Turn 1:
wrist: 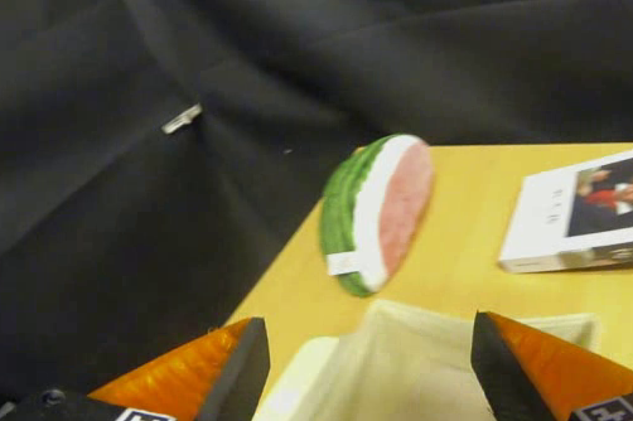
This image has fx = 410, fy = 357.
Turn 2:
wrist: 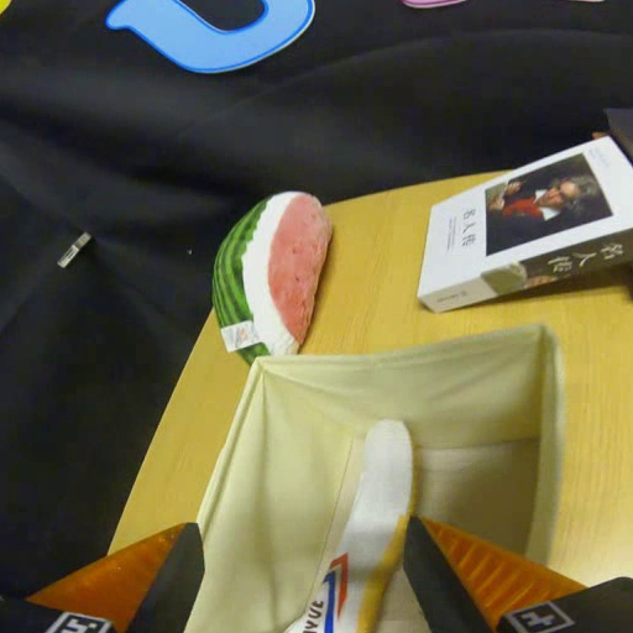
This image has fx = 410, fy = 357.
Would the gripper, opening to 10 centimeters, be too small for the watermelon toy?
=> yes
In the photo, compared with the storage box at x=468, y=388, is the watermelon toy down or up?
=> up
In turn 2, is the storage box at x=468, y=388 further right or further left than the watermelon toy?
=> right
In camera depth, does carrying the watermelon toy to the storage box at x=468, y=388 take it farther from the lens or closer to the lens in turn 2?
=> closer
